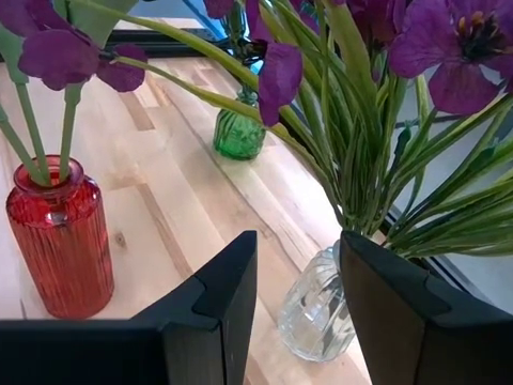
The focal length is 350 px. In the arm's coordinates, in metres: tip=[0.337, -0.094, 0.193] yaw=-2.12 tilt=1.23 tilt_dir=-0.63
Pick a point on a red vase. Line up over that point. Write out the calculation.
Red vase: at (56, 214)
Where the gripper would land: below the picture
Gap right in the picture ≈ -0.125 m
Gap up in the picture ≈ 0.076 m
Picture right, in the arm's axes = (cos(yaw), sin(yaw)) = (cos(-2.12), sin(-2.12)) = (-0.522, -0.853)
Picture up, in the arm's axes = (-sin(yaw), cos(yaw)) = (0.853, -0.522)
Move = gap right · picture right + gap up · picture up = -0.125 · (-0.522, -0.853) + 0.076 · (0.853, -0.522) = (0.130, 0.067) m
Target = tip + move = (0.337, -0.094) + (0.130, 0.067) = (0.467, -0.027) m
Length of the move = √(0.130² + 0.067²) = 0.146 m
Already lined up (within 0.02 m)? 0.146 ≥ 0.02, so no
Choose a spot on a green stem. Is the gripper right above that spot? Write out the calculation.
Green stem: at (22, 92)
Where the gripper would land: below the picture
Gap right in the picture ≈ -0.142 m
Gap up in the picture ≈ 0.100 m
Picture right, in the arm's axes = (cos(yaw), sin(yaw)) = (cos(-2.12), sin(-2.12)) = (-0.522, -0.853)
Picture up, in the arm's axes = (-sin(yaw), cos(yaw)) = (0.853, -0.522)
Move = gap right · picture right + gap up · picture up = -0.142 · (-0.522, -0.853) + 0.100 · (0.853, -0.522) = (0.159, 0.069) m
Target = tip + move = (0.337, -0.094) + (0.159, 0.069) = (0.496, -0.025) m
Length of the move = √(0.159² + 0.069²) = 0.173 m
Lined up (within 0.02 m)? 0.173 ≥ 0.02, so no
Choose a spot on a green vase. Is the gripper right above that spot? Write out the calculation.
Green vase: at (238, 133)
Where the gripper would land: below the picture
Gap right in the picture ≈ -0.024 m
Gap up in the picture ≈ 0.307 m
Picture right, in the arm's axes = (cos(yaw), sin(yaw)) = (cos(-2.12), sin(-2.12)) = (-0.522, -0.853)
Picture up, in the arm's axes = (-sin(yaw), cos(yaw)) = (0.853, -0.522)
Move = gap right · picture right + gap up · picture up = -0.024 · (-0.522, -0.853) + 0.307 · (0.853, -0.522) = (0.274, -0.140) m
Target = tip + move = (0.337, -0.094) + (0.274, -0.140) = (0.611, -0.234) m
Length of the move = √(0.274² + (-0.140)²) = 0.308 m
Lined up (within 0.02 m)? 0.308 ≥ 0.02, so no
